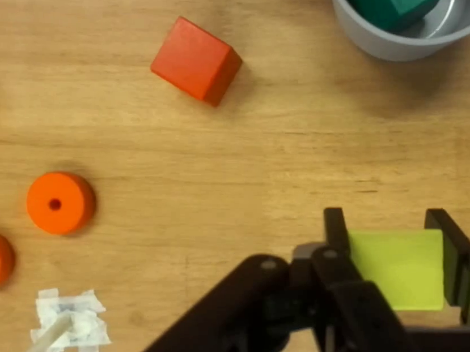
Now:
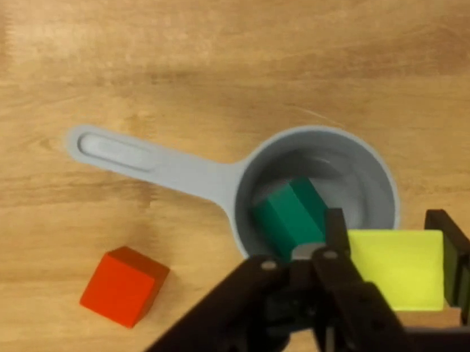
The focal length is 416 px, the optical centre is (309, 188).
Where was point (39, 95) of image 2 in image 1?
out of view
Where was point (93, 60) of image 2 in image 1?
out of view
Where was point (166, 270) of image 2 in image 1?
[239, 61]
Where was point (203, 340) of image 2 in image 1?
on the gripper
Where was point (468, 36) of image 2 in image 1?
out of view
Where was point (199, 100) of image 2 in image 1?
out of view
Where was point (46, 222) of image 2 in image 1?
[119, 3]
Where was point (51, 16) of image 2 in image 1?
out of view
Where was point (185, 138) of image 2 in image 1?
out of view
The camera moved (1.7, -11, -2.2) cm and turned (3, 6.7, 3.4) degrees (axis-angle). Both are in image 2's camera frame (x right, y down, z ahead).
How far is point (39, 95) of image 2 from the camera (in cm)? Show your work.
Same point in image 1: out of view, so can't triangulate
Depth by eye ≈ 25.5 cm
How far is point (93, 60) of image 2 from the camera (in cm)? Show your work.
Same point in image 1: out of view, so can't triangulate
Depth by eye ≈ 25.8 cm
